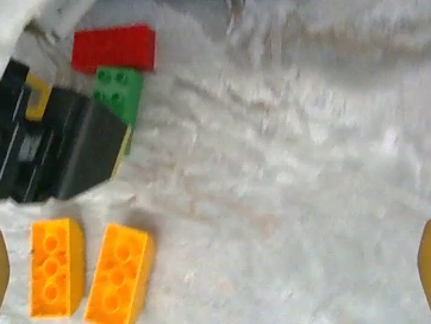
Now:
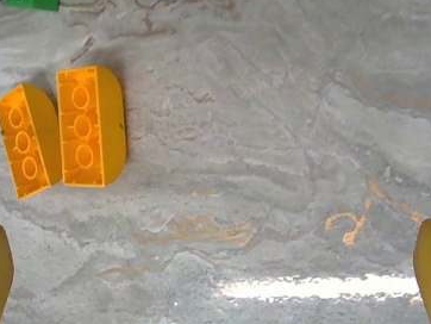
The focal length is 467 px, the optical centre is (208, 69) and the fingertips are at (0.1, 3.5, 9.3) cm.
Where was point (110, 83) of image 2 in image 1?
[151, 247]
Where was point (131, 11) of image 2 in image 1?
[179, 191]
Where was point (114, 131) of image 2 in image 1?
[142, 288]
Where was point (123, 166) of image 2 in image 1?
[137, 317]
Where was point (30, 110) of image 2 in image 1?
[69, 243]
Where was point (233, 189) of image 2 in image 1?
out of view
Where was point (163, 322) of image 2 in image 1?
out of view
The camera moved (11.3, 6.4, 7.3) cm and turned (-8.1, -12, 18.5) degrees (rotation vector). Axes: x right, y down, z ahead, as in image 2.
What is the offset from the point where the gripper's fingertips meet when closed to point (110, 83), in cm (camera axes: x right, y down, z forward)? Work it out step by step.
Same point in image 1: (151, 247)
Lens distortion: small
Corrected for the turn = (151, 247) rotated by (8.1, 12, -18.5) degrees = (295, 170)
Parallax in x = 295 − 110 = 185 px
Pixels from centre = 295 − 208 = 87 px
Depth = (focal length × move right − pixels from centre × move ahead) ÷ parallax = (467 × 11.3 − 87 × 7.3) ÷ 185 = (5277.1 − 635.1) ÷ 185 = 4642 ÷ 185 = 25.1 cm
Right of the camera = (x − centre x) × depth ÷ focal length = (110 − 208) × 25.1 ÷ 467 = -5.3 cm
Down from the camera = (y − centre y) × depth ÷ focal length = (83 − 69) × 25.1 ÷ 467 = 0.8 cm
From the fingertips = (right, down, depth) − fingertips = (-5.3, 0.8, 25.1) − (0.1, 3.5, 9.3) = (-5.4, -2.7, 15.8) cm
Is that point where the fingertips would close? no
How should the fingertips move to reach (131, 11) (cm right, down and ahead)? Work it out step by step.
Same point in image 1: (179, 191)
Lens distortion: small
Corrected for the turn = (179, 191) rotated by (8.1, 12, -18.5) degrees = (305, 112)
Parallax in x = 305 − 131 = 174 px
Pixels from centre = 305 − 208 = 97 px
Depth = (focal length × move right − pixels from centre × move ahead) ÷ parallax = (467 × 11.3 − 97 × 7.3) ÷ 174 = (5277.1 − 708.1) ÷ 174 = 4569 ÷ 174 = 26.3 cm
Right of the camera = (x − centre x) × depth ÷ focal length = (131 − 208) × 26.3 ÷ 467 = -4.3 cm
Down from the camera = (y − centre y) × depth ÷ focal length = (11 − 69) × 26.3 ÷ 467 = -3.3 cm
From the fingertips = (right, down, depth) − fingertips = (-4.3, -3.3, 26.3) − (0.1, 3.5, 9.3) = (-4.4, -6.8, 17.0) cm
Is that point where the fingertips would close? no
